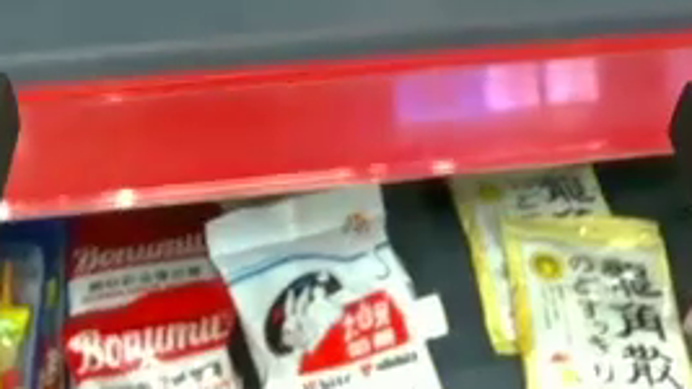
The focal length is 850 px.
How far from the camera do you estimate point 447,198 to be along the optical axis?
2.444 ft

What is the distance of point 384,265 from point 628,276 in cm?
19.6

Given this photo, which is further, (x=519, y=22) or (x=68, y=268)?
(x=68, y=268)

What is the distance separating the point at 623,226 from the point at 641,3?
46.5cm

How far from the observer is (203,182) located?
26.5 centimetres

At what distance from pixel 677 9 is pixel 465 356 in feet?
1.38

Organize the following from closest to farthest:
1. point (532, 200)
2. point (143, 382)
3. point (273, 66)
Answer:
1. point (273, 66)
2. point (143, 382)
3. point (532, 200)

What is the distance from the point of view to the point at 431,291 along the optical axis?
690 mm

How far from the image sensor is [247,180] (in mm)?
267

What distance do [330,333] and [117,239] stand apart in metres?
0.19

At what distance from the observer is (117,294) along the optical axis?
24.84 inches

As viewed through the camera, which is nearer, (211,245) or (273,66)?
(273,66)

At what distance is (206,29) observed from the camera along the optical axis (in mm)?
265

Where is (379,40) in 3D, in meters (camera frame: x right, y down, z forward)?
(0.010, -0.048, 0.266)

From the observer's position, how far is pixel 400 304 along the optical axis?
63.5 cm

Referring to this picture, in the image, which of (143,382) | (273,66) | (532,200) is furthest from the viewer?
(532,200)

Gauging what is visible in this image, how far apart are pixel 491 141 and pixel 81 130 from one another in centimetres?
12.8

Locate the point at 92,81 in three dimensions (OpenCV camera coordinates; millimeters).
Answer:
(-77, -34, 250)

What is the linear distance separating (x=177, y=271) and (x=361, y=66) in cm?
41.4

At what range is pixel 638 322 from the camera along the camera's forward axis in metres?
0.66

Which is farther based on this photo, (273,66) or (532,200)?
(532,200)

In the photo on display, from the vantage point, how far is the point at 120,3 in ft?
0.89

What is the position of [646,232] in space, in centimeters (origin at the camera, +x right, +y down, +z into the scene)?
(24.3, 3.0, 71.9)
